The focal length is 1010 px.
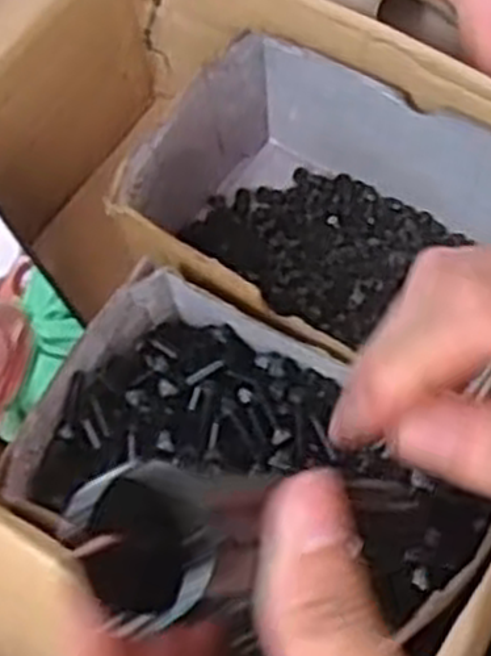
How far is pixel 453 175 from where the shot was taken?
21.72 inches

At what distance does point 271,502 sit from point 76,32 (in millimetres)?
398

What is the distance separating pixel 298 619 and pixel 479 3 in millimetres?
460

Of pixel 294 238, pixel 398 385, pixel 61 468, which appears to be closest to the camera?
pixel 398 385

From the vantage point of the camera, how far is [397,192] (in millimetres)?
594

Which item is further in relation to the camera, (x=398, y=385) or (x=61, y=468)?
(x=61, y=468)

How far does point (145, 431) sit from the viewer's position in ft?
1.532

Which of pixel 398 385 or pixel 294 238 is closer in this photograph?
pixel 398 385

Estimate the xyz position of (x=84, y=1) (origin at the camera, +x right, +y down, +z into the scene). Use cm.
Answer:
(-8.8, -17.7, 54.5)

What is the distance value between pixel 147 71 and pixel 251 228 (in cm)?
12.4

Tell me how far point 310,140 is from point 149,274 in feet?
0.542

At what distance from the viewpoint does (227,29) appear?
0.584 meters

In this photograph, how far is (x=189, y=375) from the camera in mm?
487

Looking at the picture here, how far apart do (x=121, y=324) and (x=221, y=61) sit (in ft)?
0.515

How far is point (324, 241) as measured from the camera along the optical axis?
1.936 feet

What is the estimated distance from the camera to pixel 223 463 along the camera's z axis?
1.504ft

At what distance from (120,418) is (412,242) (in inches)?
8.43

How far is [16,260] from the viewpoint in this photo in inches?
20.35

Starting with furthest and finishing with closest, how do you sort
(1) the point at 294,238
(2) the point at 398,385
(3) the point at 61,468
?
(1) the point at 294,238 > (3) the point at 61,468 > (2) the point at 398,385

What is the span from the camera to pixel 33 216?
0.585 m

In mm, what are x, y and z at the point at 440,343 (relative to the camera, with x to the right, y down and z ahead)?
(48, 4, 247)

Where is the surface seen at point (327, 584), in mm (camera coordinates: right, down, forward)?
(18, 53, 220)
